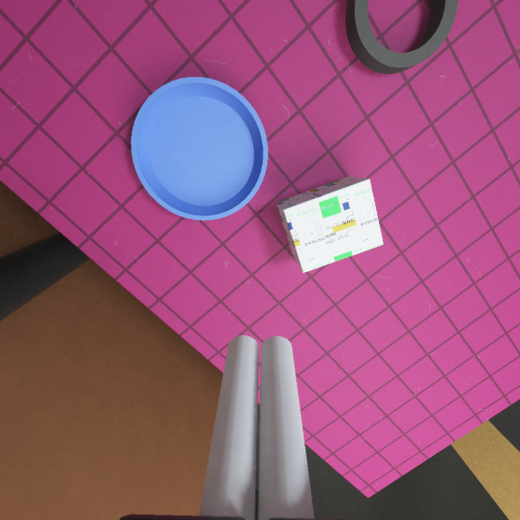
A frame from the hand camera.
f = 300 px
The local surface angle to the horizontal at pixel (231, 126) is 0 deg.
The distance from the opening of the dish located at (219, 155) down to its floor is 0.018 metres.
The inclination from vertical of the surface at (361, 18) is 90 deg.
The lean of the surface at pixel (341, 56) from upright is 90 deg.
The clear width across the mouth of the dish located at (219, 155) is 0.130 metres.
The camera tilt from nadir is 19 deg.
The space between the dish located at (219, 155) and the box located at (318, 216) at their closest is 0.028 metres.
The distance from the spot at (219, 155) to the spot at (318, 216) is 0.127 metres.
